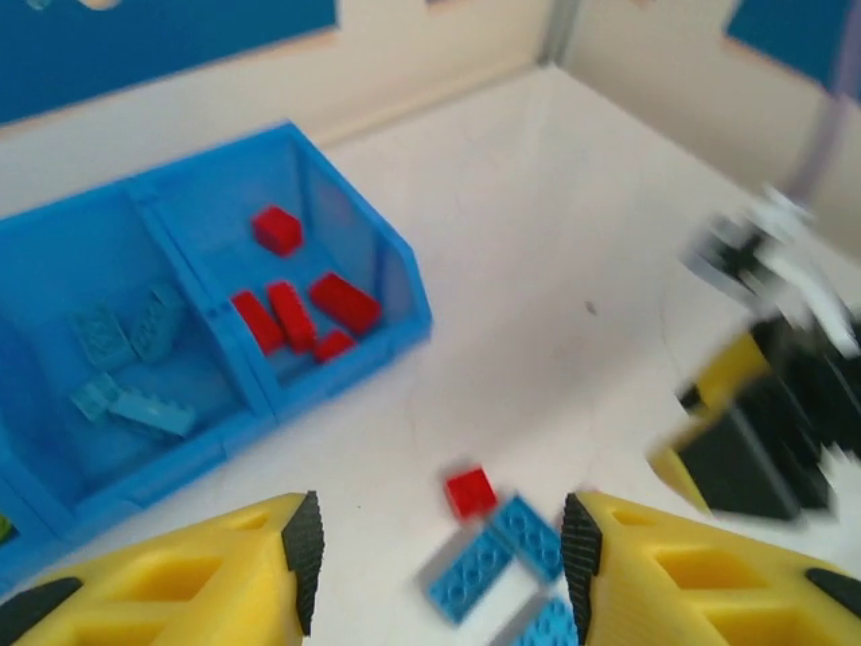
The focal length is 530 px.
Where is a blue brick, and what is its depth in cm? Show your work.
Position in the image: (455, 592)
Edge pixels: (440, 610), (504, 542)
Span in the image = √((504 − 440)² + (610 − 542)²) = 93 px
True span ≈ 6.5 cm
Distance = focal length × true span / span in the image = 530 × 6.5 / 93 = 37.0 cm
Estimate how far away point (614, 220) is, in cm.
63.5
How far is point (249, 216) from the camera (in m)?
0.540
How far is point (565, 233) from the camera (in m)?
0.615
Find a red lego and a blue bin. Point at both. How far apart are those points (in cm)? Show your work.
Red lego: pixel (337, 296), depth ≈ 49.7 cm
Blue bin: pixel (171, 225), depth ≈ 41.8 cm
Difference across the image ≈ 12.9 cm
Depth difference = 49.7 − 41.8 = 7.9 cm
Distance = √(difference across the image² + depth difference²) = √(12.9² + 7.9²) = 15.1 cm
